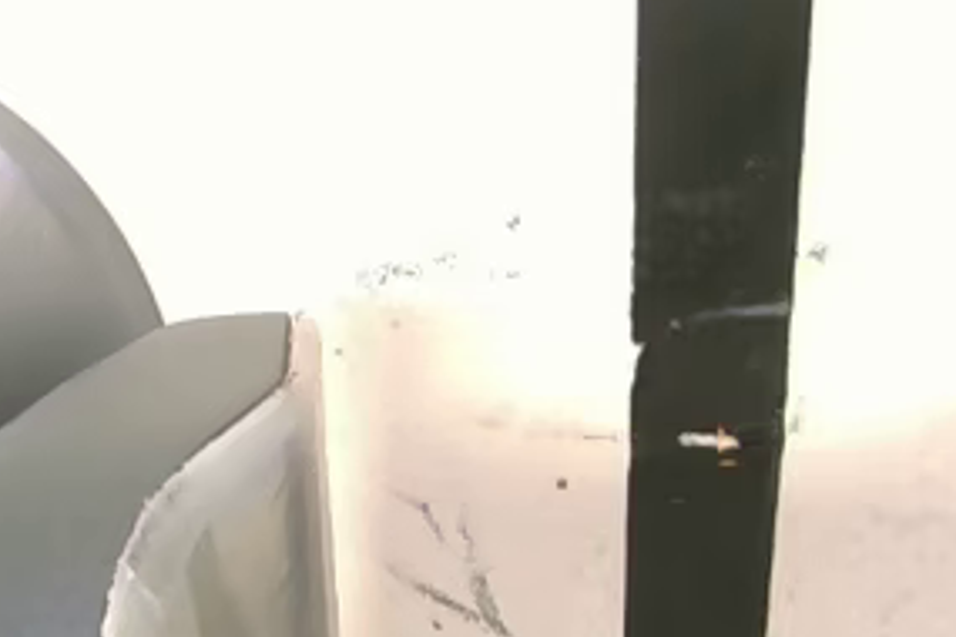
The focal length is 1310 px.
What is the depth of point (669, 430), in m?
0.18
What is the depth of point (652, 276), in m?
0.17
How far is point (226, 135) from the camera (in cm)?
17.4
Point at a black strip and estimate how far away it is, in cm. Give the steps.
Location: (719, 286)
Opposite edges: (632, 294), (790, 304)
Apparent size = √((790 - 632)² + (304 - 294)²) = 158 px
Real size ≈ 2.0 cm
Distance = focal length × real size / apparent size = 1310 × 2.0 / 158 = 16.6 cm
